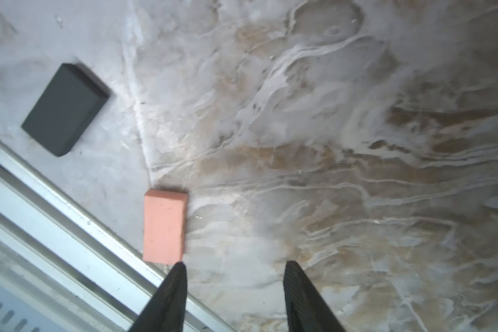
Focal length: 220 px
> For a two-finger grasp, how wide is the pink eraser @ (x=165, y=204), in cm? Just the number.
2.5
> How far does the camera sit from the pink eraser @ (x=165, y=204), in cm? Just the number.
13.3
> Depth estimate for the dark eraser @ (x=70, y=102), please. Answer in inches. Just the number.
4.7
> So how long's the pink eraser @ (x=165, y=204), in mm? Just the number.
46
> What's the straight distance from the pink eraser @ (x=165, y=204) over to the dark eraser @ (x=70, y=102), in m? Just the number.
0.072
